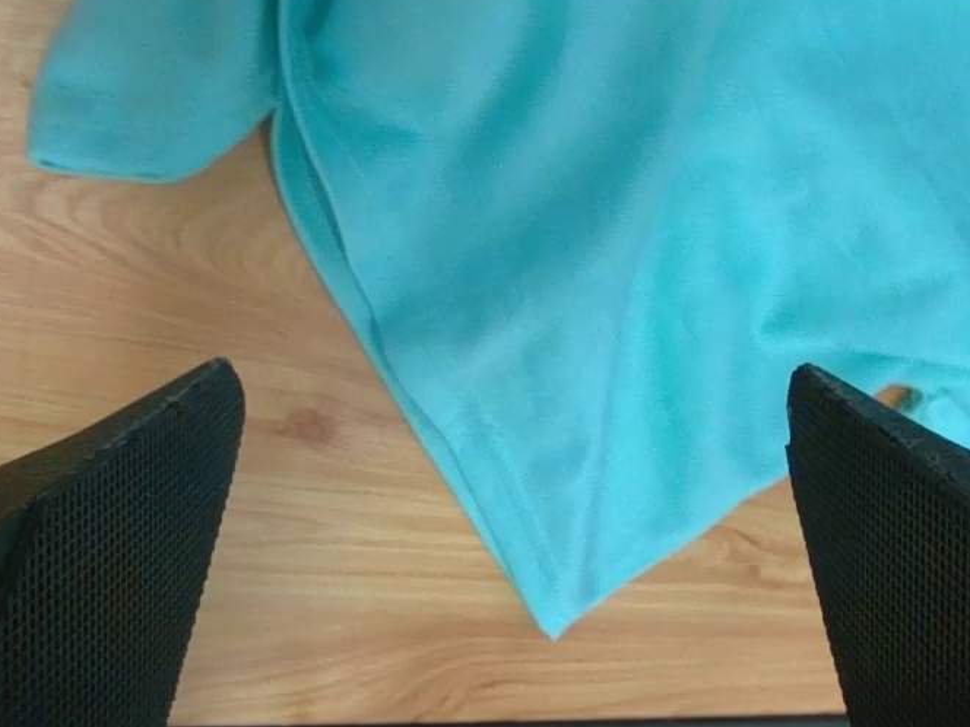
Q1. Need the left-right offset of the cloth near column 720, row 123 wrt the fingertips. Round it.
A1. right: 5 cm

Q2. What's the remaining forward stroke to the cloth? Round it.
A2. 11 cm

